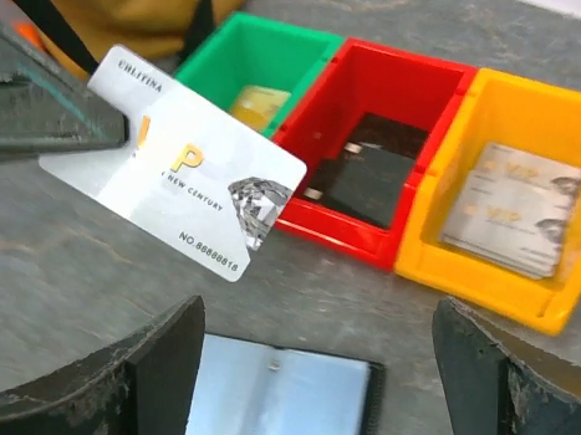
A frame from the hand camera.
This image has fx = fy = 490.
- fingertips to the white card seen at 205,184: 68 mm.
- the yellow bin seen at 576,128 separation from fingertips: 332 mm.
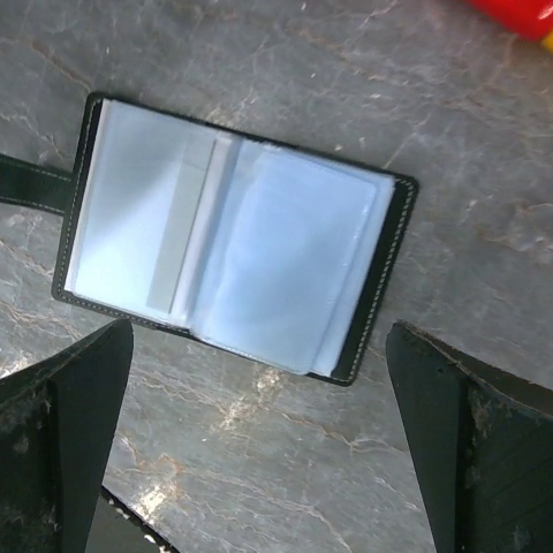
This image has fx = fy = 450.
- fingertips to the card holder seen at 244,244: 69 mm.
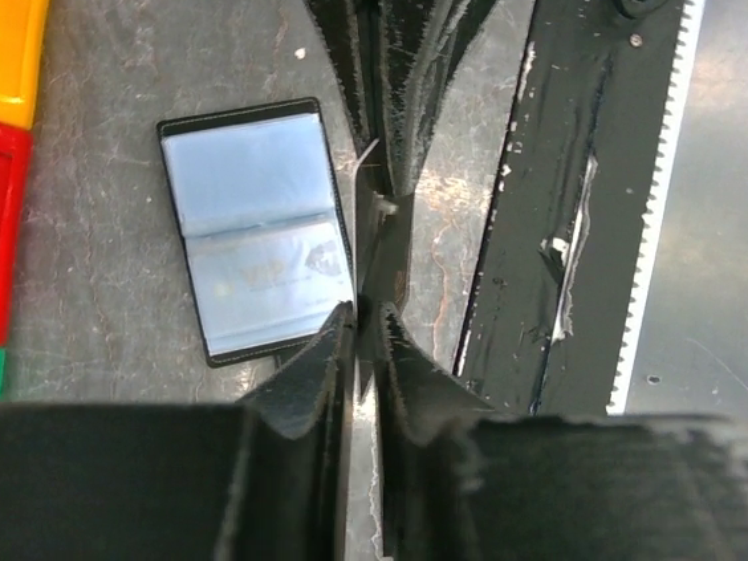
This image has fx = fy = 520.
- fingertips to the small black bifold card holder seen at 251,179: 201 mm.
